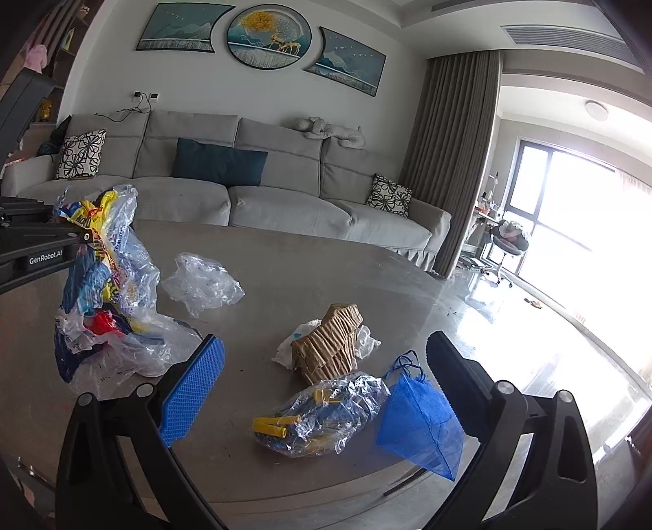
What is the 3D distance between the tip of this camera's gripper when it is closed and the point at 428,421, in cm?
13.7

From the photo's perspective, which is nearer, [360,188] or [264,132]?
[264,132]

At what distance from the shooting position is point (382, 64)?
1.931m

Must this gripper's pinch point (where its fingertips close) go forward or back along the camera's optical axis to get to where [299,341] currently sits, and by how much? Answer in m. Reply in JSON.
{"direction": "forward", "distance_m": 0.119}

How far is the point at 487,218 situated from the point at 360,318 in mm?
3148

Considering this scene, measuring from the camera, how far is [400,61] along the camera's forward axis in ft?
6.456

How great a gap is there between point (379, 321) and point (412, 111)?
2.791m

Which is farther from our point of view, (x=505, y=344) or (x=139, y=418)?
(x=505, y=344)

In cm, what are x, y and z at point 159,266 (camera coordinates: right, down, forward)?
(-30.9, -0.2, 39.4)

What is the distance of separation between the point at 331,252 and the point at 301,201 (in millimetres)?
854

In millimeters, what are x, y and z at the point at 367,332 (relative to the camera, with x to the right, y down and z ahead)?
(64, 97, 365)

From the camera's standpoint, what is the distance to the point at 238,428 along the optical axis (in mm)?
186

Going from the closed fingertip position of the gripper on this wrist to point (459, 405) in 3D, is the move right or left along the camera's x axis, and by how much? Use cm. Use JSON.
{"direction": "right", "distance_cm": 4.7}

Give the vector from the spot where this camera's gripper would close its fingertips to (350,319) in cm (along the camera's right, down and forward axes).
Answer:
(3.0, 2.7, 17.5)

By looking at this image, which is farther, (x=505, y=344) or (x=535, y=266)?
(x=535, y=266)

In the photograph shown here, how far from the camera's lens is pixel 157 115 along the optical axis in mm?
1310

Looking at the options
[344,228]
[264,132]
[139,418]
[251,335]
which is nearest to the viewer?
[139,418]

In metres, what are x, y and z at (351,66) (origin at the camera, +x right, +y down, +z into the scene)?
(0.251, -1.957, 1.846)

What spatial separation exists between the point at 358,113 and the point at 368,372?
2.454m

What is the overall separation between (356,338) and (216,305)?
0.202 meters

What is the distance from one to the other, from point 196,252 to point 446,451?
0.546 metres

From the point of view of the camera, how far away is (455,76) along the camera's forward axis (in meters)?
1.772

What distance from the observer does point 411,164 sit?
2435 millimetres

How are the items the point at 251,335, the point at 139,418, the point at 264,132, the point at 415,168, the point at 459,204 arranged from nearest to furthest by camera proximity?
the point at 139,418 → the point at 251,335 → the point at 264,132 → the point at 459,204 → the point at 415,168

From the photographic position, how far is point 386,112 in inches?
86.86

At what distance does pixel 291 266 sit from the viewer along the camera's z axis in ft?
1.794

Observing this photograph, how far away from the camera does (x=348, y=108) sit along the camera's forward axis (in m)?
2.050
